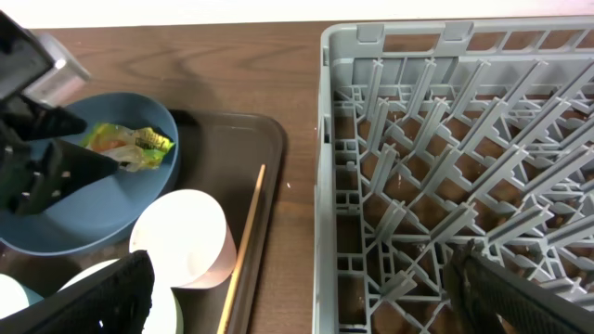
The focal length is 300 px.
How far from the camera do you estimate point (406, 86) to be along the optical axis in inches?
15.21

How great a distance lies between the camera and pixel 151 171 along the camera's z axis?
0.360 metres

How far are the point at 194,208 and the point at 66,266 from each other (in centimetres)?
18.3

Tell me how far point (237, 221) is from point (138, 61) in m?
0.331

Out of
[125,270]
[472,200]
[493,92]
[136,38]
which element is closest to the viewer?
[125,270]

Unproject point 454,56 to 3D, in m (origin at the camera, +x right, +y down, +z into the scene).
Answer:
(0.188, -0.128, 0.351)

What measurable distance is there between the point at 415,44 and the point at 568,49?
16.7 centimetres

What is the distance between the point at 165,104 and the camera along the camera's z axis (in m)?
0.425

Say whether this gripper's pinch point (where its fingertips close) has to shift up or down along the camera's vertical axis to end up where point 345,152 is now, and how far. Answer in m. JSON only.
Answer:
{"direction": "up", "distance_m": 0.049}

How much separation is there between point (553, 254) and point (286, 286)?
0.813ft

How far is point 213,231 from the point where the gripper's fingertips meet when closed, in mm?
154

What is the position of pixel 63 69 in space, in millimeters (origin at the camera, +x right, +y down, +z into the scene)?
(-169, -71, 218)

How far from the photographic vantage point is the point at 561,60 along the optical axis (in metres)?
0.340

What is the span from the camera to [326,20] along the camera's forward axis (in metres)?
0.498

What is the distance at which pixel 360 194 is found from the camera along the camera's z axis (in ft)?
1.035

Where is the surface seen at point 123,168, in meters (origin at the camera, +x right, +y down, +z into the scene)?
(-0.204, 0.003, 0.358)

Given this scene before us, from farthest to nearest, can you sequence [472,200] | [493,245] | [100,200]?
[100,200]
[472,200]
[493,245]

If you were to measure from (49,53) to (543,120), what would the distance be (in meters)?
0.422

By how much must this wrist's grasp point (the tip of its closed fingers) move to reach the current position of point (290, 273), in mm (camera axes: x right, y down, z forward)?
(-3, 71, 200)

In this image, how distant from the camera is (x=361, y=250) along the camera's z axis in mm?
288

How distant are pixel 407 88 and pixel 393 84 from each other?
0.018m

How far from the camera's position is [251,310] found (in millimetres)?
280

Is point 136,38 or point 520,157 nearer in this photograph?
point 520,157

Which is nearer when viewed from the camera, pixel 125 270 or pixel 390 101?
pixel 125 270

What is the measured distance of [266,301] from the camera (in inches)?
11.15

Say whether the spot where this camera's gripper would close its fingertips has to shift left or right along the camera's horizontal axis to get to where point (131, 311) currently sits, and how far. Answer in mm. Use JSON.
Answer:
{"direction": "left", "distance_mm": 46}

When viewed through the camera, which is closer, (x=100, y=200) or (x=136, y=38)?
(x=100, y=200)
